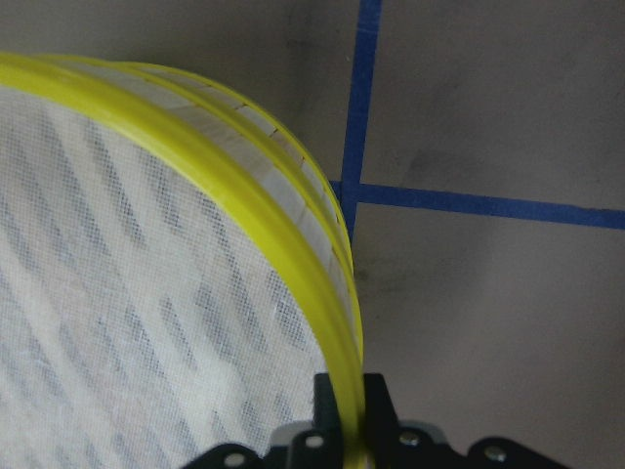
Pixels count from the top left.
**Question:** Which of the two, the spot at pixel (240,277) or the spot at pixel (332,362), is further from the camera?
**Answer:** The spot at pixel (240,277).

**Question:** For this image, determine the depth of the spot at pixel (429,94).
**Answer:** 0.217m.

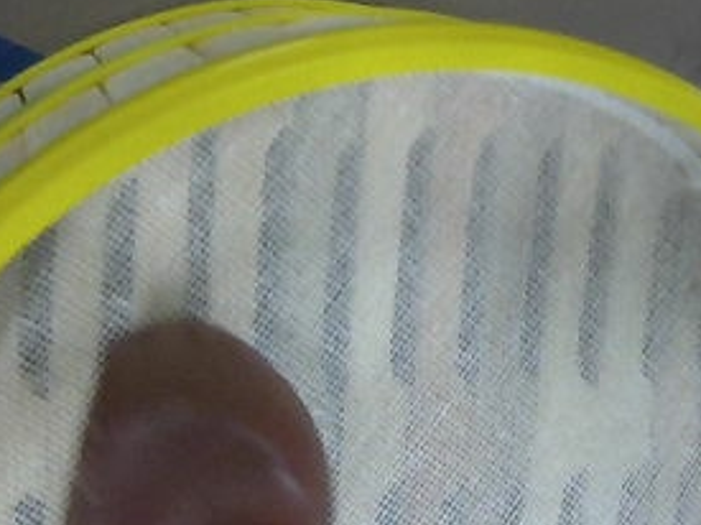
**Question:** Which of the two, the spot at pixel (689,77) or the spot at pixel (488,335), is further from the camera?
**Answer:** The spot at pixel (689,77).

**Question:** For this image, determine the depth of the spot at pixel (559,3).
**Answer:** 0.319m.

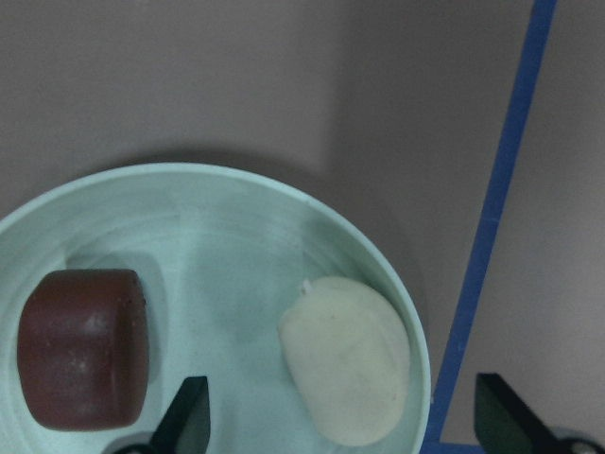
**Question:** Which of the two, the spot at pixel (361,325) or the spot at pixel (463,247), is further from the camera?
**Answer:** The spot at pixel (463,247).

**Question:** For this image, determine the depth of the spot at pixel (135,284).
**Answer:** 0.168m.

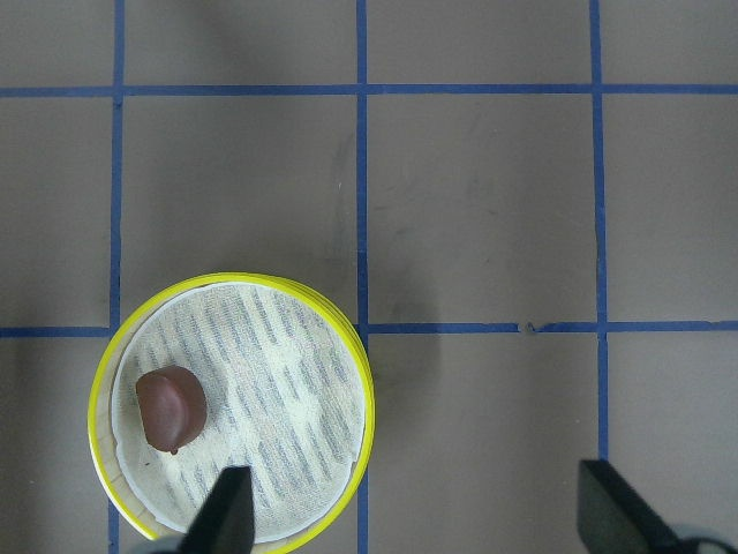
**Question:** Which of the two, the spot at pixel (136,358) or the spot at pixel (476,121), is further from the camera?
**Answer:** The spot at pixel (476,121).

**Question:** For this image, determine the depth of the spot at pixel (100,428).
**Answer:** 0.419m.

